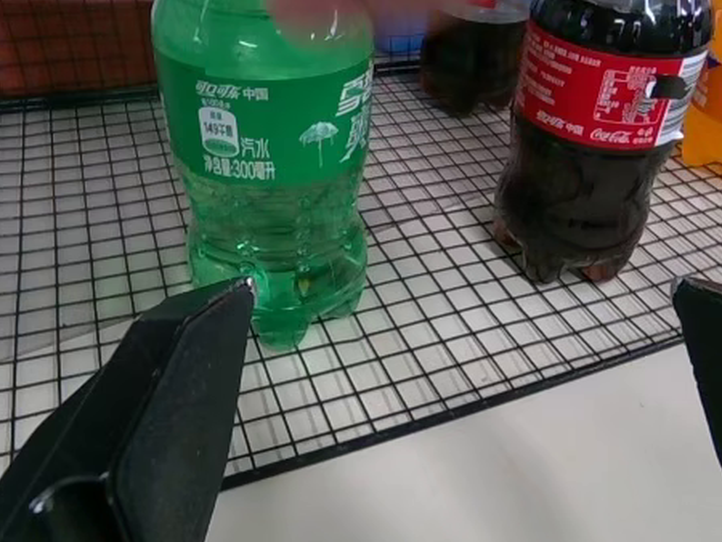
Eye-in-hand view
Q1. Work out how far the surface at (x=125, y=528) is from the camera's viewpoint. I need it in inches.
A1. 2.5 inches

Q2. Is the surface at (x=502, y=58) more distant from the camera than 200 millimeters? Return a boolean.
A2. True

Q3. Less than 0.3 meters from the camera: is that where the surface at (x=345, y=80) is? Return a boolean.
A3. True

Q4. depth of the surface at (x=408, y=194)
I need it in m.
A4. 0.307 meters

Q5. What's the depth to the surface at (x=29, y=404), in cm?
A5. 20.7 centimeters

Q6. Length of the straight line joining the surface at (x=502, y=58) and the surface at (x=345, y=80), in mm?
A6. 205 millimeters

